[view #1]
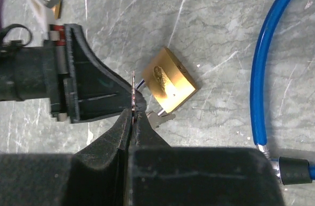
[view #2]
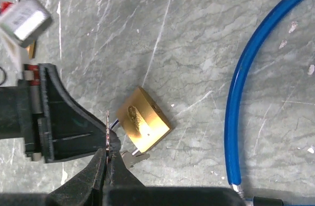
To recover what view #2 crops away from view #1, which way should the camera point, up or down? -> down
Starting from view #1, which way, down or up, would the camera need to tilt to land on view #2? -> up
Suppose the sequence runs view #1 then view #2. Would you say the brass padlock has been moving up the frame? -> no
